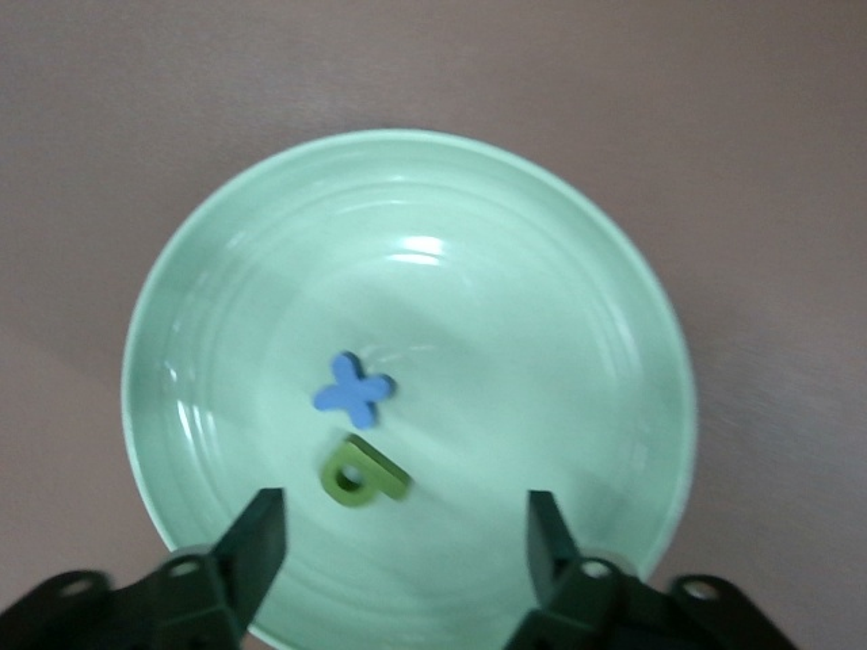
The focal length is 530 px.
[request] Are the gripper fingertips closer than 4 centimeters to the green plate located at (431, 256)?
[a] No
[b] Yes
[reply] [a] No
